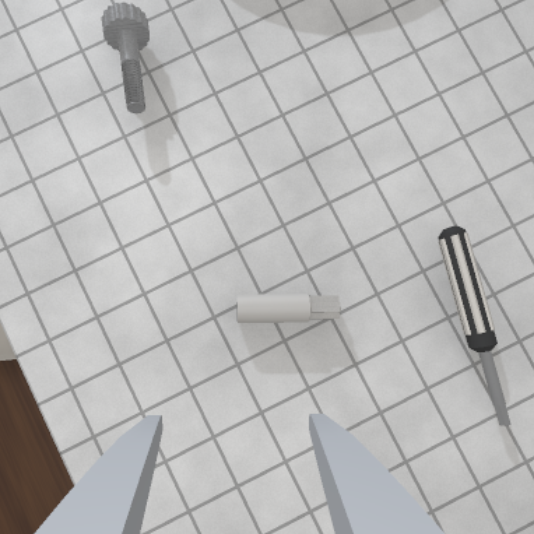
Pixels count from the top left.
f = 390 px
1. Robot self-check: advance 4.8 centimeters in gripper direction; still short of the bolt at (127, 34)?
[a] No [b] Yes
b
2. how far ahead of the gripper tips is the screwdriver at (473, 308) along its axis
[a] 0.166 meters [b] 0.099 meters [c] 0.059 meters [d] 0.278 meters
c
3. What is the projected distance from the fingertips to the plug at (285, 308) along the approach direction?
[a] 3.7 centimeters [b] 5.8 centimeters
b
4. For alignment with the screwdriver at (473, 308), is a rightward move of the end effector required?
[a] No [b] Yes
b
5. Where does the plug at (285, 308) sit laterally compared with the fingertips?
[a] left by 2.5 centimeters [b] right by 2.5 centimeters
b
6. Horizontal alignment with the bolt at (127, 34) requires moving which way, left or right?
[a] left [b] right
a
